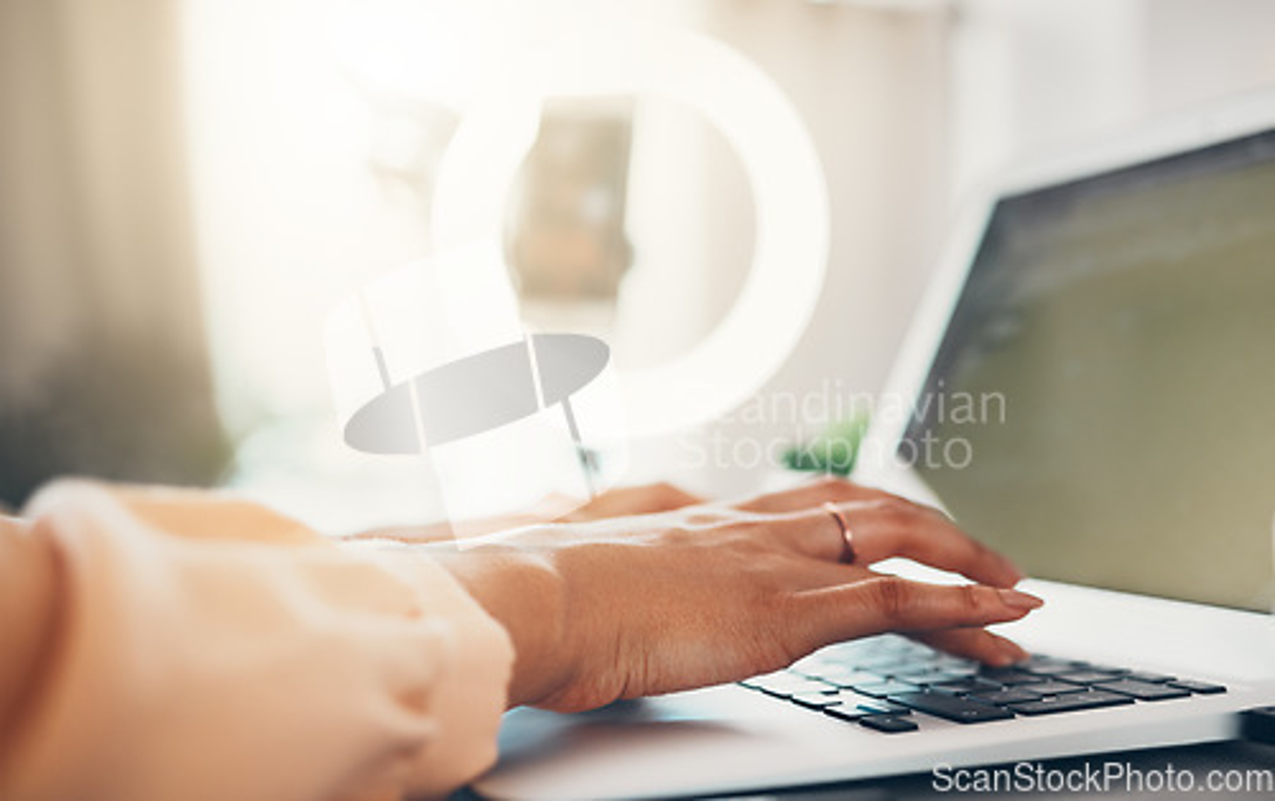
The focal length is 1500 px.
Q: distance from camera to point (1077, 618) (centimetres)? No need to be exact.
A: 65 centimetres
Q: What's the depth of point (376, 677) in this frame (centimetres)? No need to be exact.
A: 41 centimetres
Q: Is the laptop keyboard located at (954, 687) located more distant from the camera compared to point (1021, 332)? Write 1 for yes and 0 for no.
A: 0
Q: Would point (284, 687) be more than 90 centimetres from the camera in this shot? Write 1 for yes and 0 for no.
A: 0
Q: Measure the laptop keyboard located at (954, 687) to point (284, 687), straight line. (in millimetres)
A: 244 millimetres
